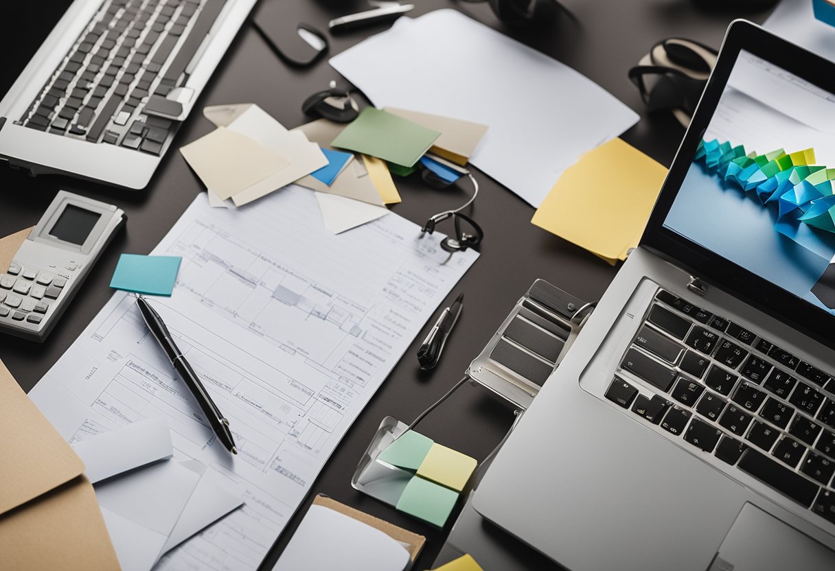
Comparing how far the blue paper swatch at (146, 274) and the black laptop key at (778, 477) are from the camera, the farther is the blue paper swatch.
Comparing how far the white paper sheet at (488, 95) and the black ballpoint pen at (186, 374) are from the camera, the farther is the white paper sheet.
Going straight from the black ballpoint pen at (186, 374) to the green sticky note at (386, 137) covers 26.3 cm.
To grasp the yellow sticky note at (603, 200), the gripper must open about 9.7 cm.
